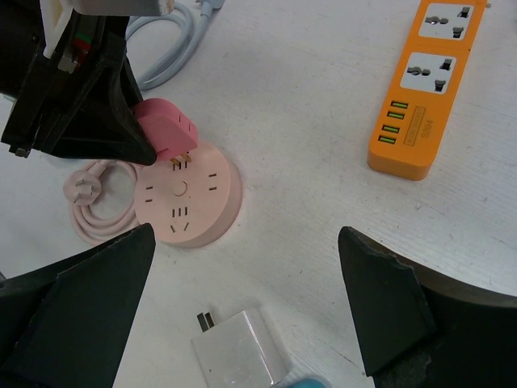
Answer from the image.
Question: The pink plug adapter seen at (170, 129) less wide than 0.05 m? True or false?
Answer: True.

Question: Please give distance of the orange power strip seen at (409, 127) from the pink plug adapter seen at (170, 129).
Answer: 0.183 m.

